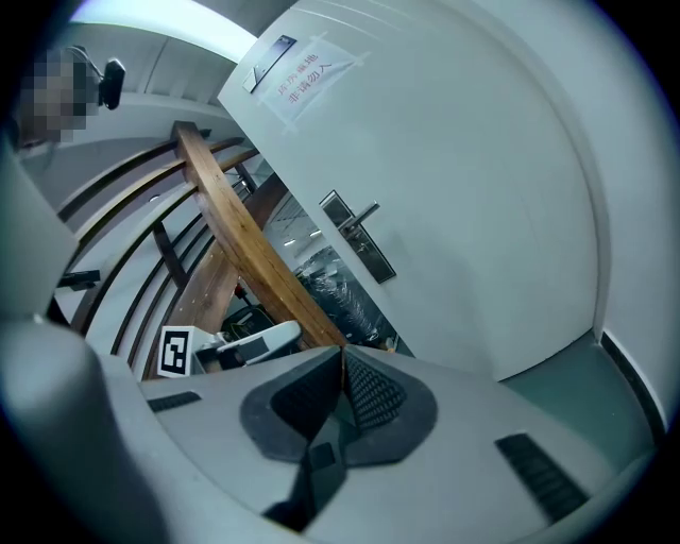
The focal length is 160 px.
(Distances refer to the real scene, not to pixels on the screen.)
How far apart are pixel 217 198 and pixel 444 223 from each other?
94.0 cm

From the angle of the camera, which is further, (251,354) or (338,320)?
(338,320)

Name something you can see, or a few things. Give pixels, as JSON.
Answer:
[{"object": "paper sign", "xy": [303, 73]}]

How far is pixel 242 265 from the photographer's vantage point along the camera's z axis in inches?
26.61

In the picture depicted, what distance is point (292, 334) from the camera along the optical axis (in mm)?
189

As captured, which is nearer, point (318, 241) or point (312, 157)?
point (312, 157)

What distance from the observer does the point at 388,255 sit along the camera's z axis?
19.67 inches

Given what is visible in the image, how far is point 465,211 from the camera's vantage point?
0.366 meters

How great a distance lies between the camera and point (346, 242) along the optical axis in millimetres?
530

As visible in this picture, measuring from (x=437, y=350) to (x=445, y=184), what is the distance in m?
0.616

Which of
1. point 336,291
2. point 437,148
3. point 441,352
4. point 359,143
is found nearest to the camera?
point 437,148

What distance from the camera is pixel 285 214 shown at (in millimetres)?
3400

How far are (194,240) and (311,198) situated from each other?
223.0 centimetres

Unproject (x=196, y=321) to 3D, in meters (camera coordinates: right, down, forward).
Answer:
(-0.559, 0.196, 0.478)

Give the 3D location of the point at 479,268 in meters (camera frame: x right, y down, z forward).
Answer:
(0.427, -0.007, 0.404)

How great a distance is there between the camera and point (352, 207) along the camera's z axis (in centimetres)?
47.9

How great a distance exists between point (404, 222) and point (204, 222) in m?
2.705

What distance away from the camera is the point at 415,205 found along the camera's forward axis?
0.412 metres
